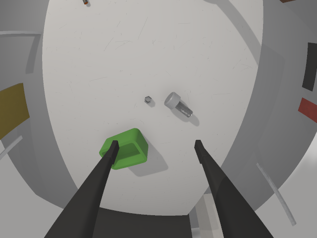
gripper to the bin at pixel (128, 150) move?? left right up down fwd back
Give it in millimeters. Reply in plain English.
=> 88 mm left, 188 mm down and 204 mm forward to reach the bin.
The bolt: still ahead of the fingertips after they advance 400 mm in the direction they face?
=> No
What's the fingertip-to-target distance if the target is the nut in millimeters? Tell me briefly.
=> Estimated at 205 mm.
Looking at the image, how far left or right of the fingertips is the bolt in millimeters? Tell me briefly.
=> I'd say 54 mm right.
